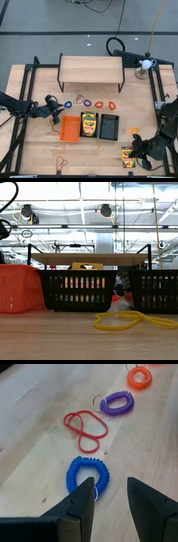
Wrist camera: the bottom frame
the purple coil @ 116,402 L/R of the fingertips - right
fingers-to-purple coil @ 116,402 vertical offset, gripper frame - up: 5 cm
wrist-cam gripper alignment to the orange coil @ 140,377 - right: 7 cm, then up: 9 cm
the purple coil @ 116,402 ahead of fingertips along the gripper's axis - 16 cm
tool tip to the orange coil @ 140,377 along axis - 21 cm
